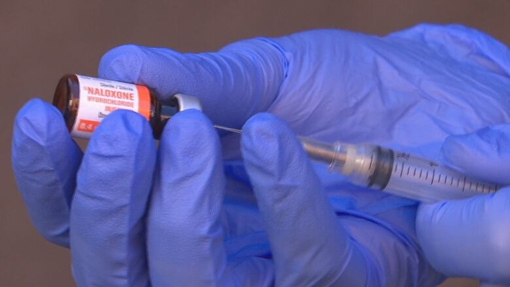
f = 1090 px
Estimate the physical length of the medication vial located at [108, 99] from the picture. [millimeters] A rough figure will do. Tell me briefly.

Around 33 millimetres, longest side.

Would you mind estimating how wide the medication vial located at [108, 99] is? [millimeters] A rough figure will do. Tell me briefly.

Just about 14 millimetres.

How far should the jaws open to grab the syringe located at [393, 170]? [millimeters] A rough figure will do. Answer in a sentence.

My estimate is 10 millimetres.

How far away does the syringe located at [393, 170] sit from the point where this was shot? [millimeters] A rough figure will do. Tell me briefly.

Around 278 millimetres.

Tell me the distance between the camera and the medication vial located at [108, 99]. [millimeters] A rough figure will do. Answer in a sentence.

It's roughly 243 millimetres from the lens.

